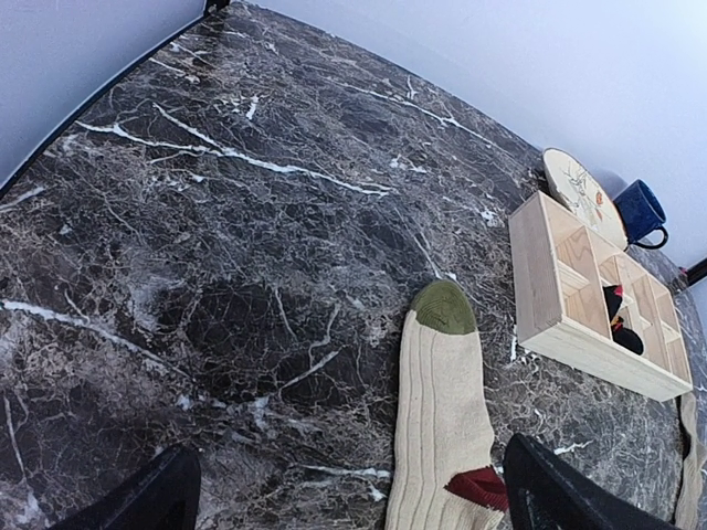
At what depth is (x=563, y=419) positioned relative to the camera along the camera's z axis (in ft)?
0.935

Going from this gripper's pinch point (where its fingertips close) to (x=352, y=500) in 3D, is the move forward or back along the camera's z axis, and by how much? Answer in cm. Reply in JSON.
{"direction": "forward", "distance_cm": 10.0}

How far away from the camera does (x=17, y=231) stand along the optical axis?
187mm

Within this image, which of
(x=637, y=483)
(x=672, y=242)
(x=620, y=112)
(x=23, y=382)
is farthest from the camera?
(x=672, y=242)

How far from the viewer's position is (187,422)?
0.598ft

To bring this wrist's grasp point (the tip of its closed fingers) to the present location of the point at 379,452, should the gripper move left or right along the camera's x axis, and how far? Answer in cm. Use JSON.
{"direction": "right", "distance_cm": 2.0}

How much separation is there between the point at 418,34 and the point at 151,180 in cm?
43.8

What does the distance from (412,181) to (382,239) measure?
0.293 feet

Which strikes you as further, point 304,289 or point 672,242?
point 672,242

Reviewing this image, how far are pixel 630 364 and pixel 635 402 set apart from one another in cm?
10.0

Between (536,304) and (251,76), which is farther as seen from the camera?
(251,76)

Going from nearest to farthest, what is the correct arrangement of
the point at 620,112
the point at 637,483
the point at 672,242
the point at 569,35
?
the point at 637,483 < the point at 569,35 < the point at 620,112 < the point at 672,242

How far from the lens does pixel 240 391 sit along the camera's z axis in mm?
203

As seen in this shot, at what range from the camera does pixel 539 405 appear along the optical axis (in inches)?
11.09

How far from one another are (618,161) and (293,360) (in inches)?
26.38

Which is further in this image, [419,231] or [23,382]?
[419,231]

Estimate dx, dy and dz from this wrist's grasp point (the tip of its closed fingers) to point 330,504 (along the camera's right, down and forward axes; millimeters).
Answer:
(-10, 82, 95)

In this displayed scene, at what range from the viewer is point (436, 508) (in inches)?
7.89

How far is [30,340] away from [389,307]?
241mm

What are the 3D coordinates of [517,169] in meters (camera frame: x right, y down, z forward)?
(0.242, -0.135, 0.478)

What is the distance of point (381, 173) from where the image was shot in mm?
349

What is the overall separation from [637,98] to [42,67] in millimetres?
784

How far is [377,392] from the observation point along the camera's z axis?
235 mm

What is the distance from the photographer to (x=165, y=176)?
0.837 feet

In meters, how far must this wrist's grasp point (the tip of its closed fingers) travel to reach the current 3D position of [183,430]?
0.129

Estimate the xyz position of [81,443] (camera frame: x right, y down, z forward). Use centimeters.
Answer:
(-13.8, 9.3, 15.1)

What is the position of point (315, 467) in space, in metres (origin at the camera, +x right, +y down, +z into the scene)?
(-0.016, 0.115, 0.196)
